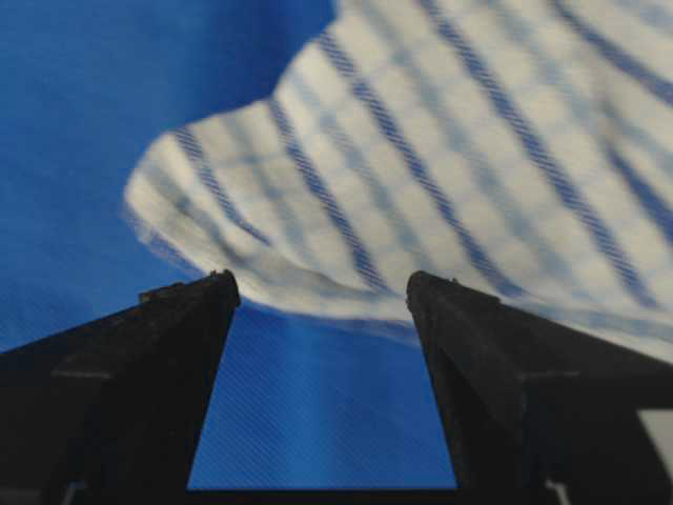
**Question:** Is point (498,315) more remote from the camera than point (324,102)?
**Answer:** Nope

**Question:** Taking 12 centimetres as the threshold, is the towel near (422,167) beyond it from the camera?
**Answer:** Yep

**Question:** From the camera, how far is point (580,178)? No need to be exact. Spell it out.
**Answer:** Nineteen centimetres

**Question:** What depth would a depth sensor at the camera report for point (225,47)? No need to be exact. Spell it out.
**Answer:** Twenty centimetres

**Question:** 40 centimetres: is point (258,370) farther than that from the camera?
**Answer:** Nope

